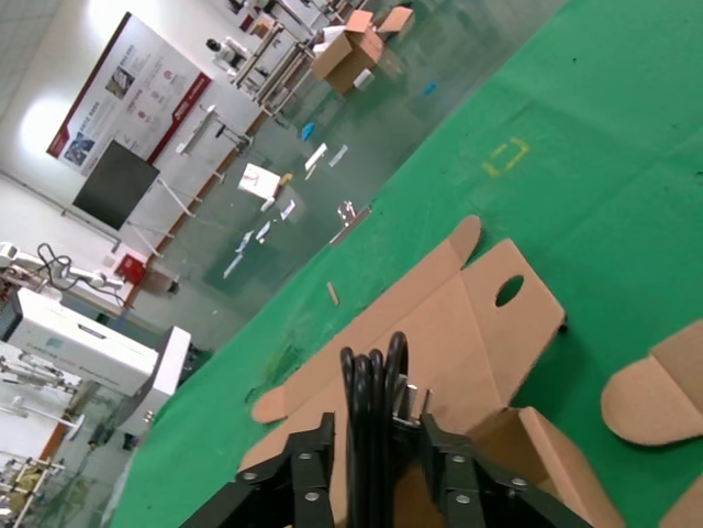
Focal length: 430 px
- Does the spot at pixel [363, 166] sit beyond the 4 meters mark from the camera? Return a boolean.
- false
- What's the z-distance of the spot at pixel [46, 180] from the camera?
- 7.06 meters
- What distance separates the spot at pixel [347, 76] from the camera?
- 3.84 meters
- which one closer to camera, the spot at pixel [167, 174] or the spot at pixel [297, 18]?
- the spot at pixel [297, 18]
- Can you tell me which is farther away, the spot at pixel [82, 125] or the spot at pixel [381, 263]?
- the spot at pixel [82, 125]
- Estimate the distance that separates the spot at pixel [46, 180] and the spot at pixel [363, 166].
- 6.71 meters
